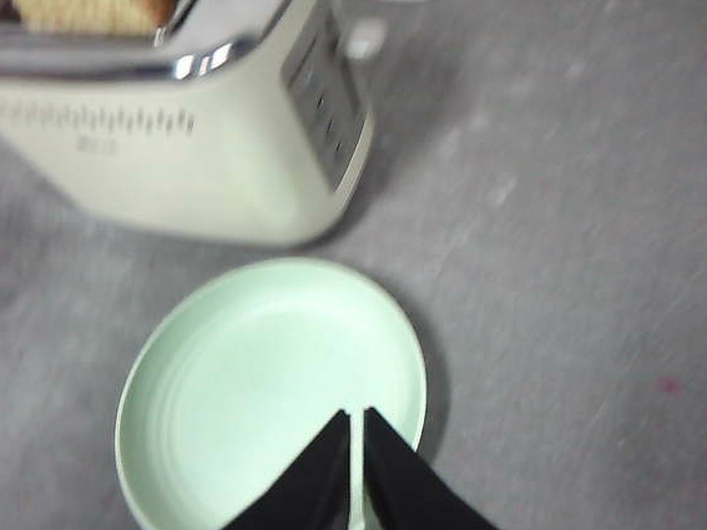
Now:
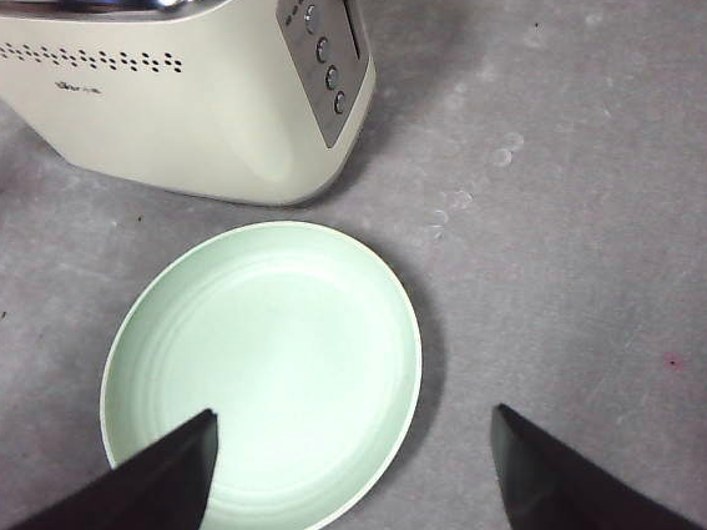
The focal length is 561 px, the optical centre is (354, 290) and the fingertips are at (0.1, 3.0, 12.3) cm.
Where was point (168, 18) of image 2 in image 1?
[182, 86]
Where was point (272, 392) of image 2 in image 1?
[281, 424]
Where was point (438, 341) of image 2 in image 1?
[441, 370]
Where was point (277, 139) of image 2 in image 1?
[282, 186]
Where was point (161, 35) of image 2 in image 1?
[175, 101]
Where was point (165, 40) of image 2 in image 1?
[178, 105]
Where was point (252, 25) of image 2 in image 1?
[259, 90]
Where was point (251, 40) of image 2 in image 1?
[257, 103]
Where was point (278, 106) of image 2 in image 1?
[283, 158]
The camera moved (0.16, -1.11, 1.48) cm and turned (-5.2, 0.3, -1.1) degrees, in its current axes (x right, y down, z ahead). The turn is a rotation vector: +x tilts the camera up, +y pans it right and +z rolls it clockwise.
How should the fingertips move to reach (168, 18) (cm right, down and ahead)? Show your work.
Match in image 1: (182, 86)
Lens distortion: small
With the camera's turn undone = (182, 86) rotated by (5.2, -0.3, 1.1) degrees = (177, 22)
Parallax in x = 177 − 168 = 9 px, too small to triangulate
Depth by eye ≈ 25.7 cm
Right of the camera = (x − centre x) × depth / focal length = (168 − 354) × 25.7 / 561 = -8.5 cm
Down from the camera = (y − centre y) × depth / focal length = (18 − 290) × 25.7 / 561 = -12.5 cm
Offset = (right, down, depth) − fingertips = (-8.5, -12.5, 25.7) − (0.1, 3.0, 12.3) = (-8.6, -15.5, 13.4) cm
Between the fingers? no
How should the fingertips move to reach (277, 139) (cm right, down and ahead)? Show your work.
Match in image 1: (282, 186)
Lens distortion: small
With the camera's turn undone = (282, 186) rotated by (5.2, -0.3, 1.1) degrees = (280, 131)
Parallax in y = 131 − 139 = -8 px, too small to triangulate
Depth by eye ≈ 33.2 cm
Right of the camera = (x − centre x) × depth / focal length = (277 − 354) × 33.2 / 561 = -4.6 cm
Down from the camera = (y − centre y) × depth / focal length = (139 − 290) × 33.2 / 561 = -8.9 cm
Offset = (right, down, depth) − fingertips = (-4.6, -8.9, 33.2) − (0.1, 3.0, 12.3) = (-4.7, -11.9, 20.9) cm
Between the fingers? no
